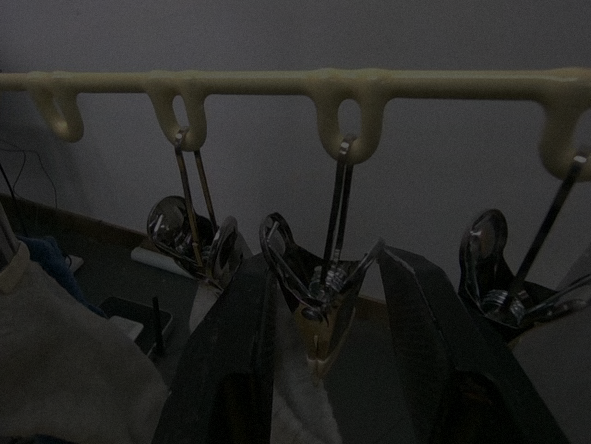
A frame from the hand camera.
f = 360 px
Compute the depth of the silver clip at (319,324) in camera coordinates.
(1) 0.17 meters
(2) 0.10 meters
2

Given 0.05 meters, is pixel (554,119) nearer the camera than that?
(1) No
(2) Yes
1

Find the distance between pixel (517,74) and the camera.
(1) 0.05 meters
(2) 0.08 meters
2

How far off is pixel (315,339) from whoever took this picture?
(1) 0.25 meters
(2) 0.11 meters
2

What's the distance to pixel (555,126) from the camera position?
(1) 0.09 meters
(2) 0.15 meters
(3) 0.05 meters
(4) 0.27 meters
1

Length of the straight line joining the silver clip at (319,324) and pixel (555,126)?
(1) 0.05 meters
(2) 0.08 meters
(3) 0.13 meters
2

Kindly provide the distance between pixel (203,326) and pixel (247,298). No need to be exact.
0.01 meters

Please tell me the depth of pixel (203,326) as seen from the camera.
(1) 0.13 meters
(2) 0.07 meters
2

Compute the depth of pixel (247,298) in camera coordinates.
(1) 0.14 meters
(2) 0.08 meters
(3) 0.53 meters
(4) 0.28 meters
2

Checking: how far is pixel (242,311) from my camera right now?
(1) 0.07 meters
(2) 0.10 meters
1

